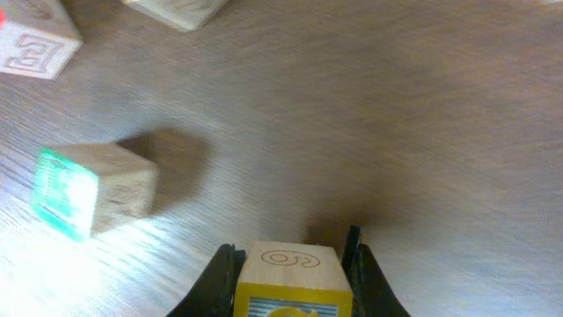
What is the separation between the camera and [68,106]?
14.6 centimetres

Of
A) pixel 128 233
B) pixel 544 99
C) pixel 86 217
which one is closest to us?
pixel 544 99

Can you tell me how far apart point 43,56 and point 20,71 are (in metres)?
0.01

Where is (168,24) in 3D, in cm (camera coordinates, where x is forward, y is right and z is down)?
(12.1, -4.7, -5.7)

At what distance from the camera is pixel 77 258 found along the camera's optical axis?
0.15 meters

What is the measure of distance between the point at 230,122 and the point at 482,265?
101mm

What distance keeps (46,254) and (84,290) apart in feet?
0.11

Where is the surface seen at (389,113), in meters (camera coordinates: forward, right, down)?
(0.096, 0.037, -0.015)

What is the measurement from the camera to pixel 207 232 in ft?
0.41

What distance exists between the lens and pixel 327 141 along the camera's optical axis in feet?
0.34

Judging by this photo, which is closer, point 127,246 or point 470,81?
point 470,81

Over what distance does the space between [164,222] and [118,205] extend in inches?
0.91

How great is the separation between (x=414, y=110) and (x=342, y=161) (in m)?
0.03

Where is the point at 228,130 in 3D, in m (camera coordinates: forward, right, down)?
(0.116, -0.021, -0.011)

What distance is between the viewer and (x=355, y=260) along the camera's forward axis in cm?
8.3

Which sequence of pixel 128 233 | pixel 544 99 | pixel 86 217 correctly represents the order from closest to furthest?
pixel 544 99
pixel 86 217
pixel 128 233

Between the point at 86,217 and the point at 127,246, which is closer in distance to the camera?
the point at 86,217

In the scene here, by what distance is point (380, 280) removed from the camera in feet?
0.23

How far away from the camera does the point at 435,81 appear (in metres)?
0.09

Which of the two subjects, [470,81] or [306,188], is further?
[306,188]

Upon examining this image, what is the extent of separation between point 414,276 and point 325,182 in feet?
0.14

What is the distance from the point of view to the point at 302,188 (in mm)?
108

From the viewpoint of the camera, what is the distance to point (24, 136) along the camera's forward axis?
0.16 m
